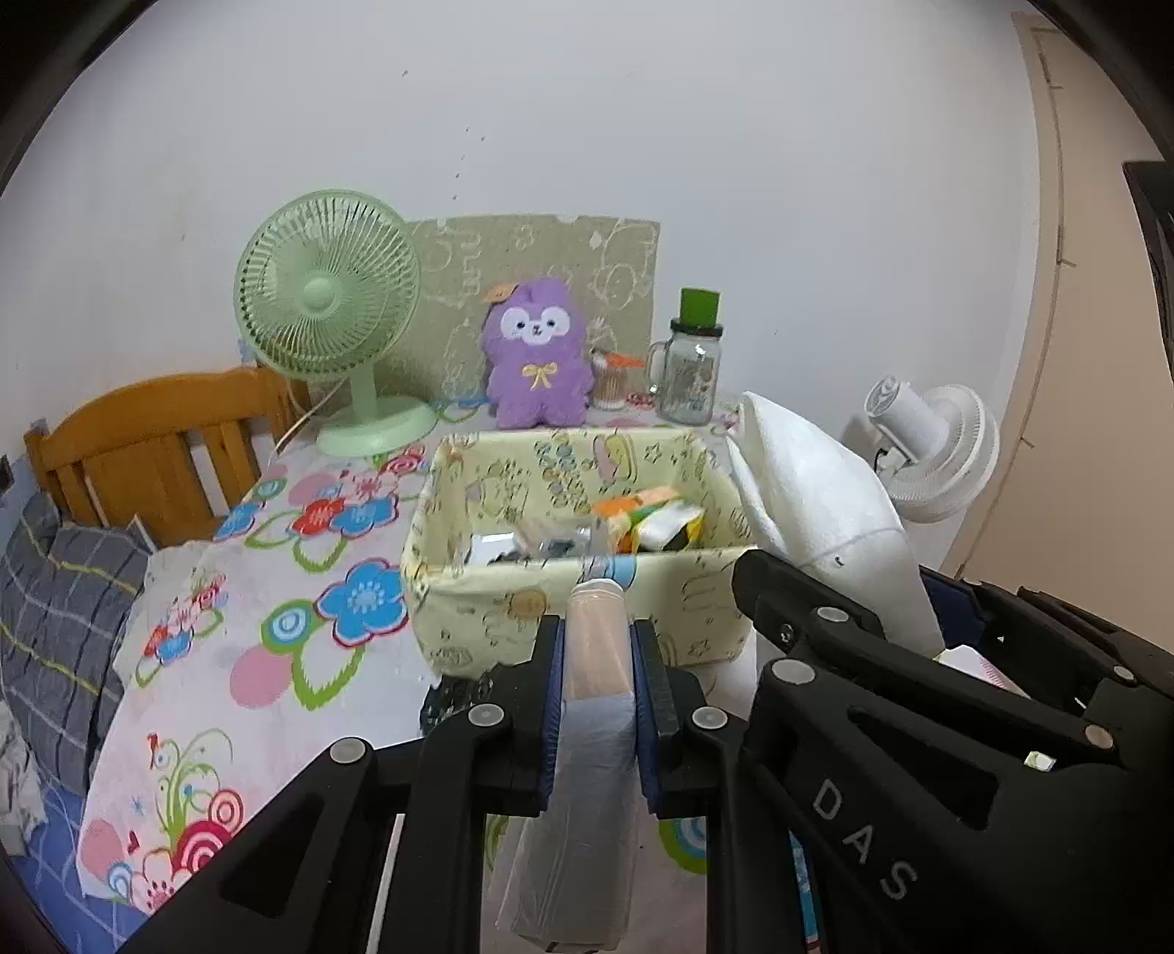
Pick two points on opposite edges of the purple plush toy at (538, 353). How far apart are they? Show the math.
True span ≈ 12.4 cm
Endpoints: (489, 359), (583, 349)
Span in the image = sqrt((583 - 489)^2 + (359 - 349)^2) = 95 px
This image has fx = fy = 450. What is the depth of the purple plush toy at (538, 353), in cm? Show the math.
Depth = focal length * true span / span in the image = 450 * 12.4 / 95 = 58.7 cm
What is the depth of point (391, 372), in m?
0.632
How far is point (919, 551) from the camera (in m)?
1.125
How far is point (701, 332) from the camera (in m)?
0.538
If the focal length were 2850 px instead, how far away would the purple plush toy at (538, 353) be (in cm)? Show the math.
Depth = focal length * true span / span in the image = 2850 * 12.4 / 95 = 372.0 cm
